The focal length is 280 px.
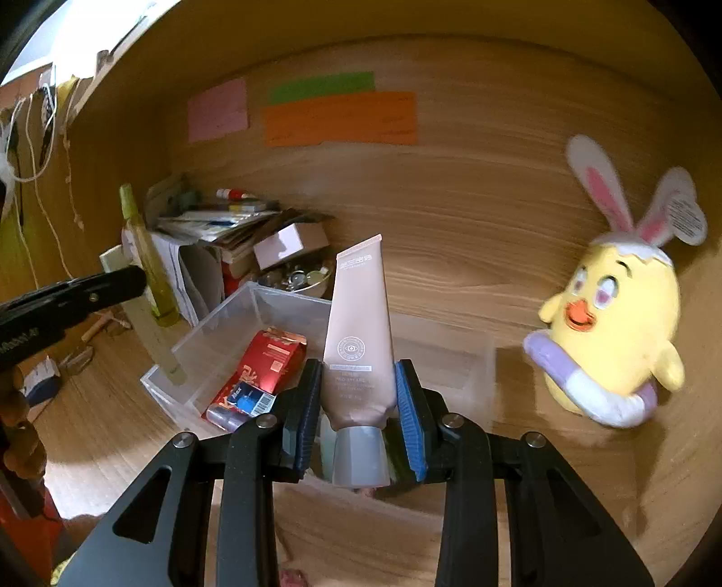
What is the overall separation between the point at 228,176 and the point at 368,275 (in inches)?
14.30

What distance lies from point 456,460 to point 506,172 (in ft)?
0.948

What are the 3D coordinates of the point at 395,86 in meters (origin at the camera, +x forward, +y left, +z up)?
(0.237, -0.043, 0.234)

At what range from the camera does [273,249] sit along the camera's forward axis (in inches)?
12.97

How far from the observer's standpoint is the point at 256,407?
0.763 ft

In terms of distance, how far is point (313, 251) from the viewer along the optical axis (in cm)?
35.4

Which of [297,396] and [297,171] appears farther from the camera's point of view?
[297,171]

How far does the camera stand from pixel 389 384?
0.367 ft

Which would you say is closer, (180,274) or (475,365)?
(475,365)

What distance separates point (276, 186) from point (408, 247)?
20.4 centimetres

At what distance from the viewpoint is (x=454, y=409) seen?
24.1cm

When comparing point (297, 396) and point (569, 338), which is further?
point (569, 338)

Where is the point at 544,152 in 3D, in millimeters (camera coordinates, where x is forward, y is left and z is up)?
(212, -198, 154)

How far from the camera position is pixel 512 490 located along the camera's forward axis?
0.186ft

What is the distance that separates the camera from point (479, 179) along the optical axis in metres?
0.262

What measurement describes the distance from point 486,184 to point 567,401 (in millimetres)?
236

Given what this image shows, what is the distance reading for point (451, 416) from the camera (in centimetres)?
7.8
